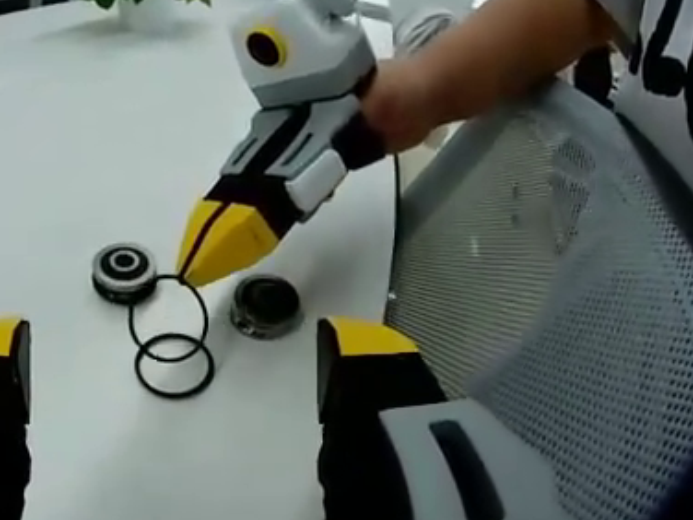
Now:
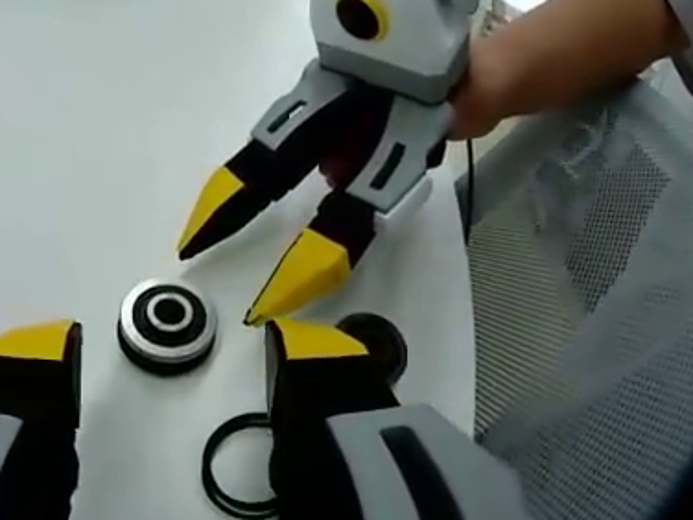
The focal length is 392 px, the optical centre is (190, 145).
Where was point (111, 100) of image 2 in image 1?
[113, 135]
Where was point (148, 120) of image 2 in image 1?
[139, 149]
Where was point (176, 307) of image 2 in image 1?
[128, 258]
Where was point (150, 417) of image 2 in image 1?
[108, 327]
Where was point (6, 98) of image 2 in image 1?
[34, 134]
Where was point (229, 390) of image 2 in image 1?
[165, 315]
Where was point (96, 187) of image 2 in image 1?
[95, 192]
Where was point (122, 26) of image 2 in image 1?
[129, 78]
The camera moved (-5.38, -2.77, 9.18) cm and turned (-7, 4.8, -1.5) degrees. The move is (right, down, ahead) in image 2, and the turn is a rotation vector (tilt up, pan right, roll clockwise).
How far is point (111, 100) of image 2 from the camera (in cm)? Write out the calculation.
Match in image 1: (113, 135)
Lens distortion: small
Without the rotation = (113, 135) rotated by (7, -4.8, 1.5) degrees = (78, 83)
Parallax in x = 78 - 111 = -33 px
Pixels from centre = 78 - 190 = -112 px
Depth = (focal length · move right - pixels from centre · move ahead) / parallax = (392 · (-5.38) - (-112) · 9.18) / (-33) = (-2108.96 - (-1028.16)) / (-33) = -1080.8 / (-33) = 32.8 cm
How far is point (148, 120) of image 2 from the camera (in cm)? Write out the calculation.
Match in image 1: (139, 149)
Lens distortion: small
Without the rotation = (139, 149) rotated by (7, -4.8, 1.5) degrees = (105, 99)
Parallax in x = 105 - 148 = -43 px
Pixels from centre = 105 - 190 = -85 px
Depth = (focal length · move right - pixels from centre · move ahead) / parallax = (392 · (-5.38) - (-85) · 9.18) / (-43) = (-2108.96 - (-780.3)) / (-43) = -1328.66 / (-43) = 30.9 cm
